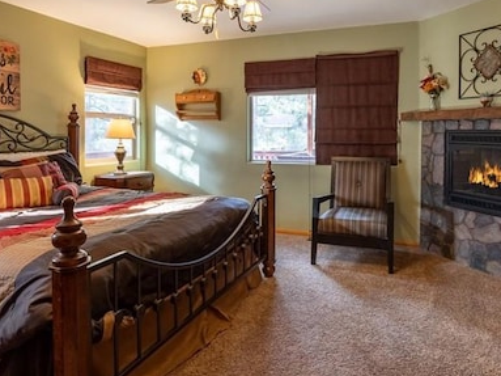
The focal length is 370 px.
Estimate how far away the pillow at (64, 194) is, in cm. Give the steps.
Edges: (52, 198), (78, 187)
Physical span ≈ 21.8 cm
Apparent span = √((78 − 52)² + (198 − 187)²) = 28 px
Depth = focal length × physical span ÷ apparent span = 370 × 21.8 ÷ 28 = 288.1 cm
